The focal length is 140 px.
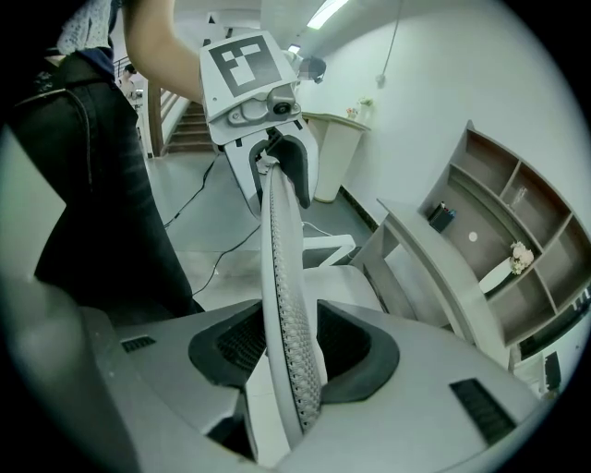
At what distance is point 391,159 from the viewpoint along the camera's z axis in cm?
90.7

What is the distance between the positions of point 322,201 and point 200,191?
1.110 meters

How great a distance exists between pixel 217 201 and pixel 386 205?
1109 mm

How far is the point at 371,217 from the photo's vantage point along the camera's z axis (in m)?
1.147

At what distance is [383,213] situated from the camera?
3.399 ft

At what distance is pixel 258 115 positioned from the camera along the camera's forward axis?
0.111 metres

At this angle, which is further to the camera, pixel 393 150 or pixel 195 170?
pixel 195 170

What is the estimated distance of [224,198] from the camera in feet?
3.363

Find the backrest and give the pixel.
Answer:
(287, 296)

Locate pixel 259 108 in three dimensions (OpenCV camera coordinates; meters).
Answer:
(-0.036, -0.126, 0.109)

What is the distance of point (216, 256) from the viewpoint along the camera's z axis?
0.709 meters

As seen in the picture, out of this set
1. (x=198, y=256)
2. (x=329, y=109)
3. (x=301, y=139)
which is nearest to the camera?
(x=301, y=139)

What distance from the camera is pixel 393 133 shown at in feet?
2.733

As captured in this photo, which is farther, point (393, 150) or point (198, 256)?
point (393, 150)

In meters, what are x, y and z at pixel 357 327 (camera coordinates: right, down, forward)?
(0.034, 0.051, 0.065)

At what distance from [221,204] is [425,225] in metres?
1.293

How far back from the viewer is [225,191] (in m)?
1.093

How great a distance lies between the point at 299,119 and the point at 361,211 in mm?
1280
